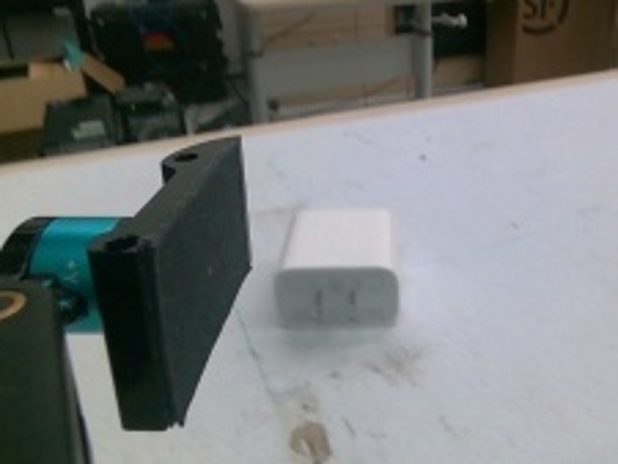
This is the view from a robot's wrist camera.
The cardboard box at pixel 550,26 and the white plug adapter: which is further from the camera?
cardboard box
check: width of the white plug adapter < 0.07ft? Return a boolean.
False
